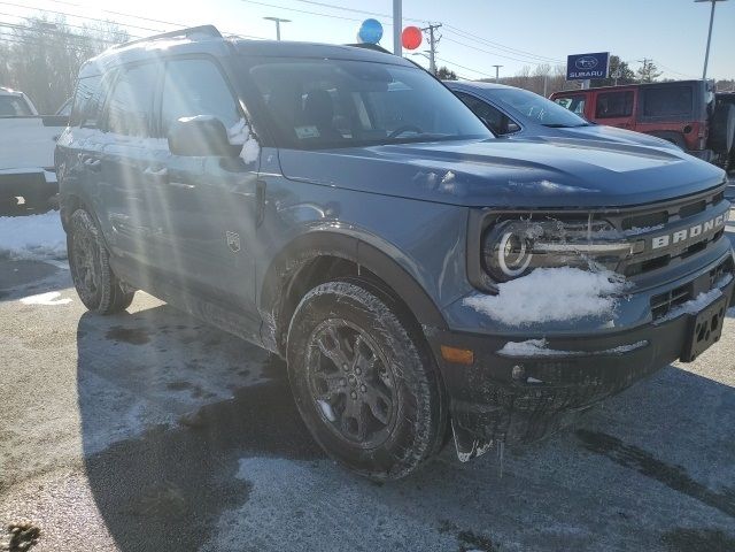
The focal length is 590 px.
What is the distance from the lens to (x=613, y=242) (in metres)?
2.03

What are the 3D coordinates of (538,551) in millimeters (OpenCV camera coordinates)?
(616, 993, 2125)

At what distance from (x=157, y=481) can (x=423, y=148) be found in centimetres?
189

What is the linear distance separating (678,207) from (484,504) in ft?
4.67

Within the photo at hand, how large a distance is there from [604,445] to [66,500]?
242cm

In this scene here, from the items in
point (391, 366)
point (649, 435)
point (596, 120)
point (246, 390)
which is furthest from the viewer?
point (596, 120)

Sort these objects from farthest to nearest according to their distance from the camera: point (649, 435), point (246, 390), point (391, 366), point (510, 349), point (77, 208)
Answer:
point (77, 208) → point (246, 390) → point (649, 435) → point (391, 366) → point (510, 349)

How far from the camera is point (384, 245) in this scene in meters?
2.24

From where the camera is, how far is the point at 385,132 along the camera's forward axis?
10.3 feet

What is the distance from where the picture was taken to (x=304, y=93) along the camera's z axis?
3.10 meters

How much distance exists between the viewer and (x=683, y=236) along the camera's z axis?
2.35 metres

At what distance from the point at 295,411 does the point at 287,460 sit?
50cm

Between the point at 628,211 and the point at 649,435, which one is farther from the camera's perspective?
the point at 649,435

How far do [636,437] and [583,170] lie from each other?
1.46 m

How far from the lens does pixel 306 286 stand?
2.76 m

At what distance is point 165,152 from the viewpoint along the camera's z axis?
3.45m

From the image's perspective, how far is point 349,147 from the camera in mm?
2822

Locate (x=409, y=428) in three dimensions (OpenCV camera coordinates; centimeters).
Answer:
(16, 60, 231)

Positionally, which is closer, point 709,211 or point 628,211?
point 628,211

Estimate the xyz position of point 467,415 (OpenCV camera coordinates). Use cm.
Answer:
(36, 50, 211)

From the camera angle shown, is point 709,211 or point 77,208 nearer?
point 709,211

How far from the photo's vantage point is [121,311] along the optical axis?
16.1ft

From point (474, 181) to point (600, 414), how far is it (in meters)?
1.71
